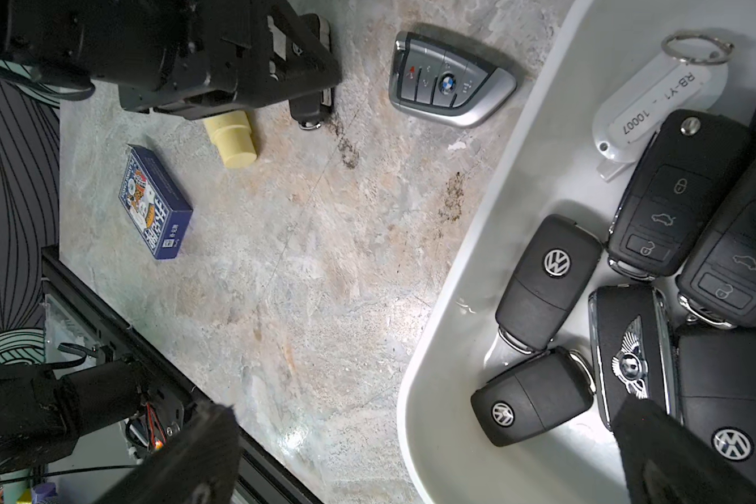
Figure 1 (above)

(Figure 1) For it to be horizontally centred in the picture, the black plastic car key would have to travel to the left.
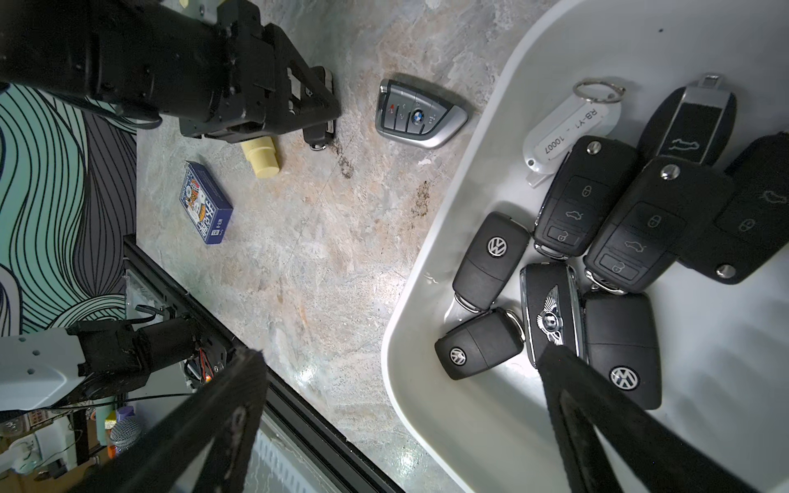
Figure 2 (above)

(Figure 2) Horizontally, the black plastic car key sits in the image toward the right.
